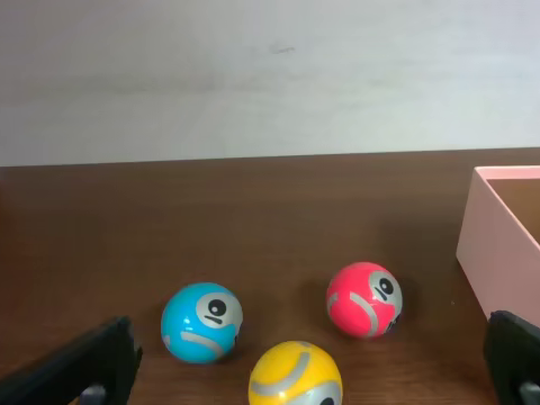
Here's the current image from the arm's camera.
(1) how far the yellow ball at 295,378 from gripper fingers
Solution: 13.1 centimeters
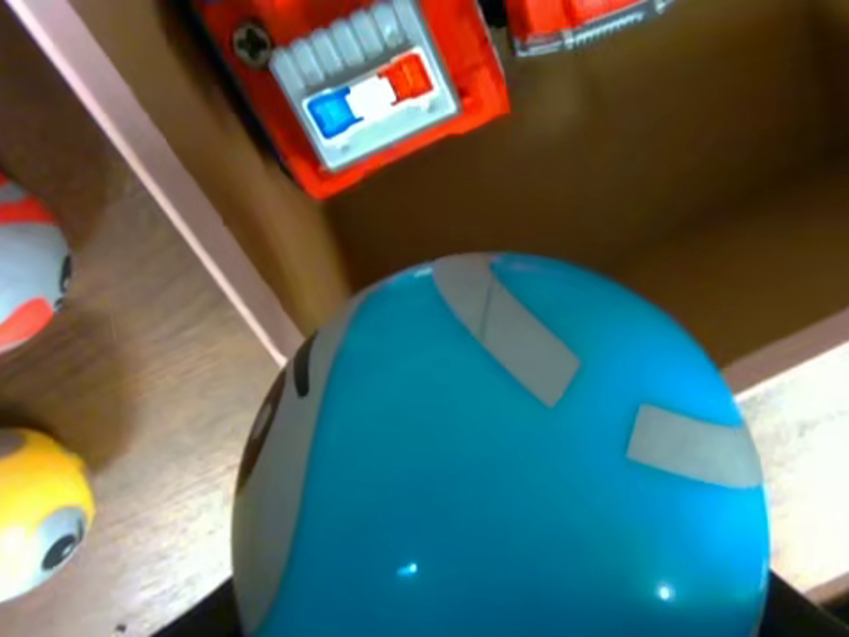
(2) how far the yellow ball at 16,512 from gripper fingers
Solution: 18.2 centimeters
